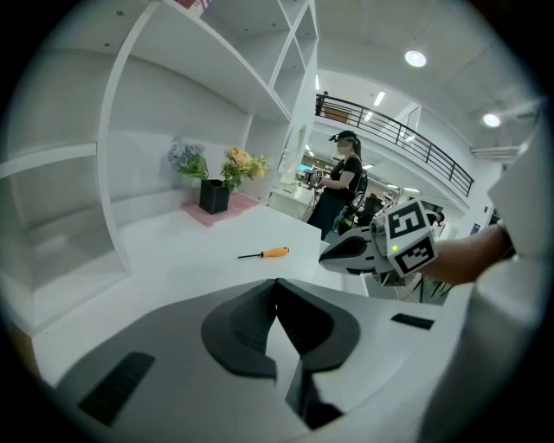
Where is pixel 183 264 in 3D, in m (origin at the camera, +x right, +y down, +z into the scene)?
(-0.226, 0.112, 0.270)

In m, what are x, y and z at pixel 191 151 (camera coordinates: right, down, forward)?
(-0.292, -0.232, 0.380)

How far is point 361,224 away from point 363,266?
3.583 m

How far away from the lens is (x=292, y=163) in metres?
1.791

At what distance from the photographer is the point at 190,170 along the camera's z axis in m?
0.391

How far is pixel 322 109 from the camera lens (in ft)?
11.329

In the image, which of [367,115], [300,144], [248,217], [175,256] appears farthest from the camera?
[367,115]

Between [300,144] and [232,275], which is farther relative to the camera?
[300,144]

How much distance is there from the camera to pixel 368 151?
353.6cm

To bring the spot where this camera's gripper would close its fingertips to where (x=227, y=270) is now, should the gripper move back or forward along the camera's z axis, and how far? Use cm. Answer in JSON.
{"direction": "forward", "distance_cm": 19.5}

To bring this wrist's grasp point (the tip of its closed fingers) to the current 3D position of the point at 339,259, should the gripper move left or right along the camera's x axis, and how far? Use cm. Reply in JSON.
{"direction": "right", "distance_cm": 10.8}

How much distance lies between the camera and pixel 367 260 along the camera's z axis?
0.599 feet

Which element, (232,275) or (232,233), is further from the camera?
(232,233)

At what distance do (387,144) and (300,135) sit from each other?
3.546 meters

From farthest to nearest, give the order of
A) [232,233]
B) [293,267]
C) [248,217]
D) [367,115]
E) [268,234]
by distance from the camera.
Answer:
[367,115] > [248,217] > [268,234] > [232,233] > [293,267]

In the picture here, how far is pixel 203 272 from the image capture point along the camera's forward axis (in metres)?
0.275

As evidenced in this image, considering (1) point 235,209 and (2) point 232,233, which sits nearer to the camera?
(2) point 232,233

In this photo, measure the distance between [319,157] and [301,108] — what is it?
3290 mm

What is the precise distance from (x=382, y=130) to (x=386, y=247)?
5.202m

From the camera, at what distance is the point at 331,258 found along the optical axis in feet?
0.751

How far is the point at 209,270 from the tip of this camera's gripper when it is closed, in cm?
25.5

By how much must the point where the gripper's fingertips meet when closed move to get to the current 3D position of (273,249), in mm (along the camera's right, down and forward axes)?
(-14, 47, 302)

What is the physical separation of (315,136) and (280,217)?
4.359 metres

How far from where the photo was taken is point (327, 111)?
3.421 m

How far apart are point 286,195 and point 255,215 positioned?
0.722 meters

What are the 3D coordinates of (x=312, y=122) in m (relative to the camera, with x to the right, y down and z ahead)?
(0.699, -1.811, 2.086)

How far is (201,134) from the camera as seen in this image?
0.451 metres
